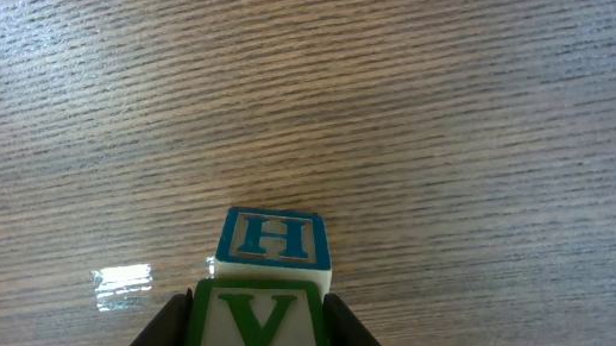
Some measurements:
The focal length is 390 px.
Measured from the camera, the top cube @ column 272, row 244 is 10.6 centimetres away.
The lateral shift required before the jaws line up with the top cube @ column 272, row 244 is 0.4 centimetres right.
